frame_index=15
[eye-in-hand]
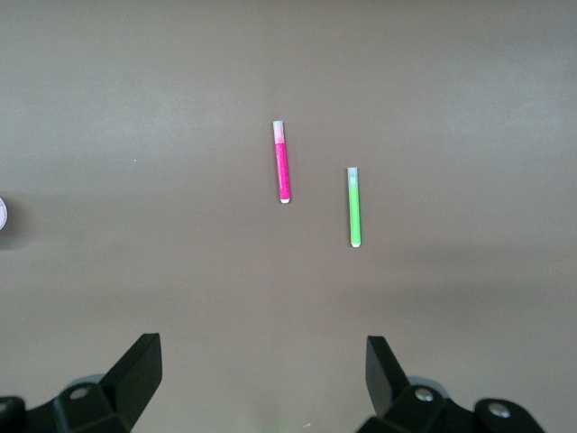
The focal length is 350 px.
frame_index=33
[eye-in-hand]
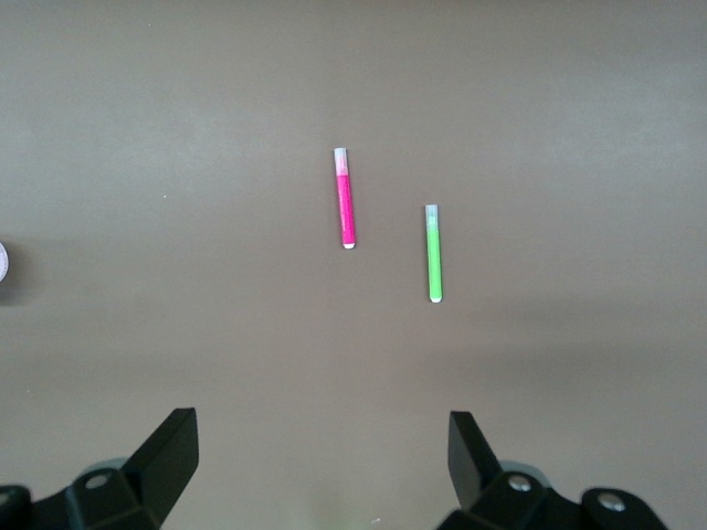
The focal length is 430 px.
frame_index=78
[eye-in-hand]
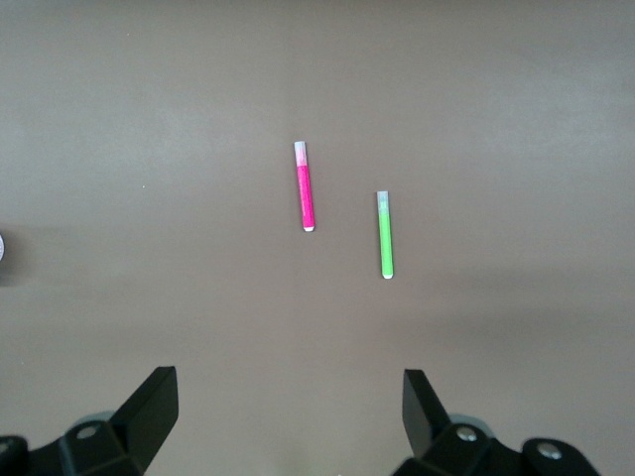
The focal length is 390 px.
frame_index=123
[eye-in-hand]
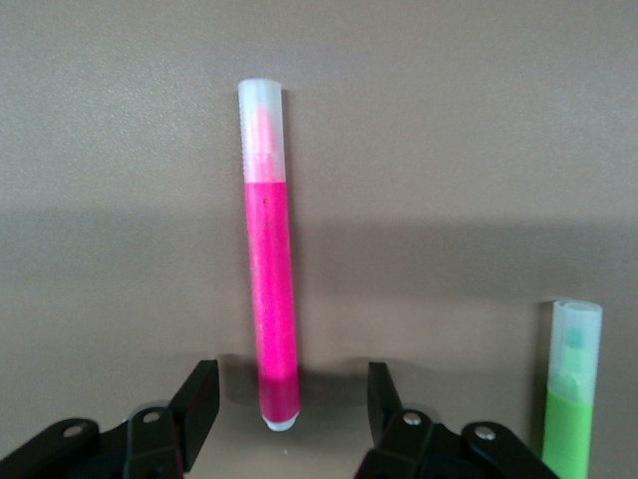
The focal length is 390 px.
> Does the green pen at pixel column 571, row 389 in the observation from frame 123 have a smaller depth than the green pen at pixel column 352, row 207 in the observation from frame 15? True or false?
true
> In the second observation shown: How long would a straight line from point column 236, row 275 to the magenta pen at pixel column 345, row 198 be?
0.186 meters
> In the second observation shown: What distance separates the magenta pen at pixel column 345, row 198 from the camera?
0.576 meters
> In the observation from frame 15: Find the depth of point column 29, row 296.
0.628 meters
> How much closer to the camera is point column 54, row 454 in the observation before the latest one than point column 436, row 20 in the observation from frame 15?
0.436 meters
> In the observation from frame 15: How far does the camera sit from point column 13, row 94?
0.578 meters
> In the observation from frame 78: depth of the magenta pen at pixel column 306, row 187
0.575 meters
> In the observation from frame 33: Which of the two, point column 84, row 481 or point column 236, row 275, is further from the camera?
point column 236, row 275
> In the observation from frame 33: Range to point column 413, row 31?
0.544 meters
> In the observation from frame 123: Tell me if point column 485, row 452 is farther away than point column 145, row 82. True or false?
false
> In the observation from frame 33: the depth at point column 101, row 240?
0.598 meters
